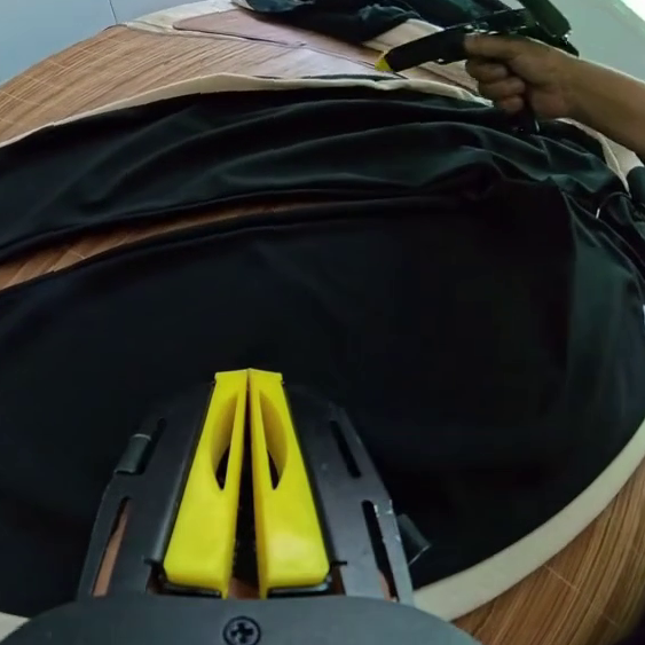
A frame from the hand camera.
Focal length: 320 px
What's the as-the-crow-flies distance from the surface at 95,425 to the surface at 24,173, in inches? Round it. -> 13 in
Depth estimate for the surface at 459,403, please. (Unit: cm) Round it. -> 21 cm
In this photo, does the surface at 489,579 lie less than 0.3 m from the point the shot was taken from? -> yep
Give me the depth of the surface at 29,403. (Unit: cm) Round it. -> 15 cm
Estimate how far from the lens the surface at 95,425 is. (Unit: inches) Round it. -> 6 in
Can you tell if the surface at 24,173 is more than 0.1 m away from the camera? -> yep
